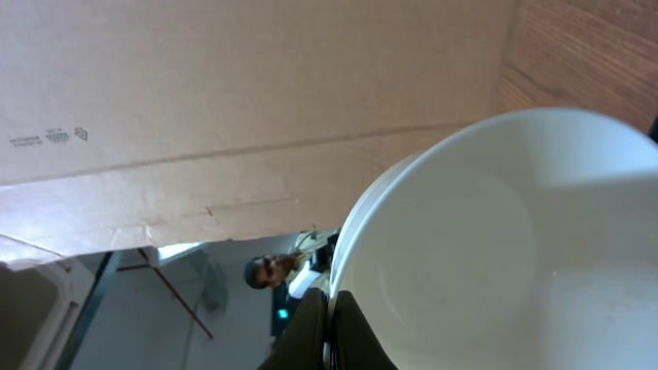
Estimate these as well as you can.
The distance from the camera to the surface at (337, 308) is 7.9 cm.
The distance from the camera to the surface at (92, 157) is 36.5 cm.
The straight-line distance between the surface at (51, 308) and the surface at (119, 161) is 159.6 cm.
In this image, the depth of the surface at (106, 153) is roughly 36.3 cm.
